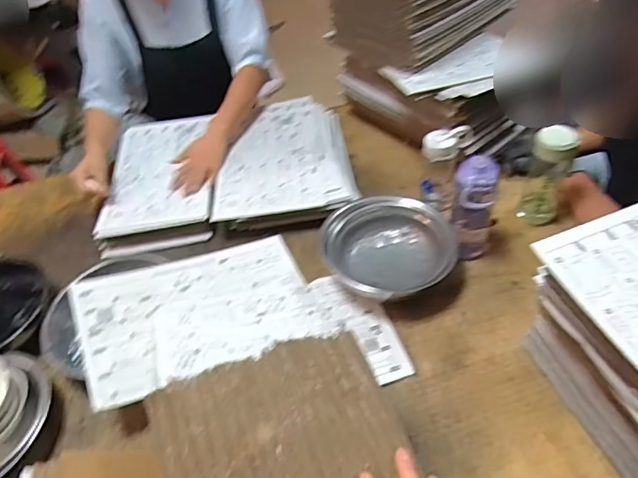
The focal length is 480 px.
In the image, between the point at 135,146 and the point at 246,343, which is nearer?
the point at 246,343

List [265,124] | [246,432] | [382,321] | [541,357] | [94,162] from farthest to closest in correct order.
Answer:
1. [265,124]
2. [94,162]
3. [382,321]
4. [541,357]
5. [246,432]

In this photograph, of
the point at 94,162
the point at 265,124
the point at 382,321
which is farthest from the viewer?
the point at 265,124

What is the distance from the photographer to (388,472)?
0.47 meters

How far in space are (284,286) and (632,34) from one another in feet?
2.56

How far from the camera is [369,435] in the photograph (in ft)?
1.62

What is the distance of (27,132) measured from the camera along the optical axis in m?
2.46

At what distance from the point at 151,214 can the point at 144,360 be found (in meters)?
0.40

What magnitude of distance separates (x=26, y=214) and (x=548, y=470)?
121.8cm

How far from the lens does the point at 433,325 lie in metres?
0.86

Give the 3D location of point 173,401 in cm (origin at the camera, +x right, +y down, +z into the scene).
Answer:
(-16.4, 18.3, 54.6)

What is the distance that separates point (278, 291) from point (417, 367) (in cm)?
28.4

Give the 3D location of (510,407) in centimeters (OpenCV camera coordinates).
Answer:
(29.3, 25.9, 74.1)

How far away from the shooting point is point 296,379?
550mm

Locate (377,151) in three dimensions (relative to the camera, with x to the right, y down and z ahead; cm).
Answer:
(14.7, -22.0, 120.9)

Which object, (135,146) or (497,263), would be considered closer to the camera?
(497,263)

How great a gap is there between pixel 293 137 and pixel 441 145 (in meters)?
0.39

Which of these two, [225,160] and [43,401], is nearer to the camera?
[43,401]

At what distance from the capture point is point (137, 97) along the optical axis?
4.392 ft

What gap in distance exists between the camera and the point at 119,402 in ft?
2.40

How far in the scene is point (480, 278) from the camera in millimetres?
919

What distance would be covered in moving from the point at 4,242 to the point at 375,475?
106.6 centimetres

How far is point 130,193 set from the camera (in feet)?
3.69
